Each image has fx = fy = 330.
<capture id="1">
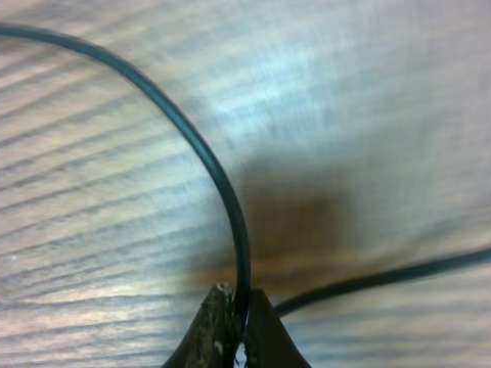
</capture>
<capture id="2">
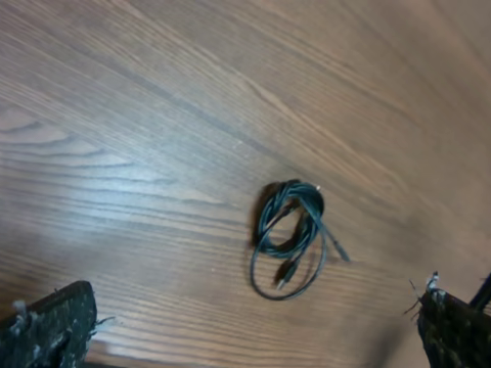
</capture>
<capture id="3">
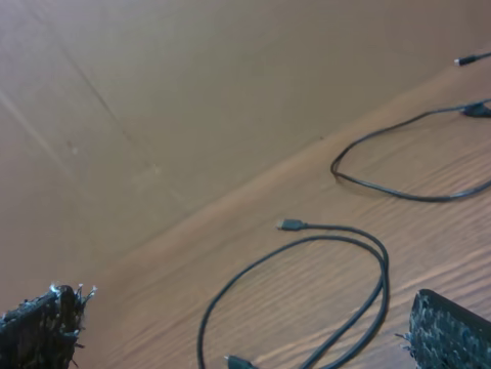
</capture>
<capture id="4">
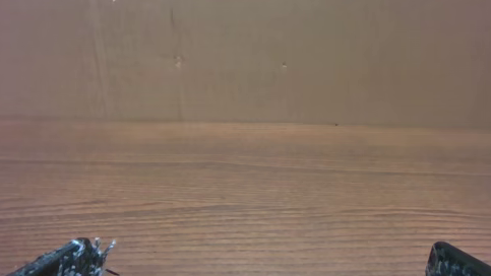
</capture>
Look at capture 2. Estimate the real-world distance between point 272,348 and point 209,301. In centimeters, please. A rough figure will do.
roughly 12 cm
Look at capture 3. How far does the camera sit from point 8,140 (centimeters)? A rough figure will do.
roughly 59 cm
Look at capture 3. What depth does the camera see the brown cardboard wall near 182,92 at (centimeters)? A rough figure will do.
roughly 57 cm
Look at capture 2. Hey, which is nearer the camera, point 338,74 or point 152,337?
point 152,337
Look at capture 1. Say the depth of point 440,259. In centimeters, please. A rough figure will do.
roughly 11 cm
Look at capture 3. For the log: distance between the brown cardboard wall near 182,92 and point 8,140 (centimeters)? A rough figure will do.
roughly 32 cm
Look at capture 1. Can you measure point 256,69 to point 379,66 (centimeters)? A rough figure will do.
roughly 4 cm
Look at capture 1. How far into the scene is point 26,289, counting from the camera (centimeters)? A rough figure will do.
roughly 12 cm
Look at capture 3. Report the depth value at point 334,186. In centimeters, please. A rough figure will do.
roughly 46 cm
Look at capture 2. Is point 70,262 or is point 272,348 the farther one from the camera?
point 272,348
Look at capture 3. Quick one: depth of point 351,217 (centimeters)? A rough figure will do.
roughly 39 cm
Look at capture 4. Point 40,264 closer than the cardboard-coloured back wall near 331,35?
yep
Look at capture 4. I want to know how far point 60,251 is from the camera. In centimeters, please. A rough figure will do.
roughly 8 cm
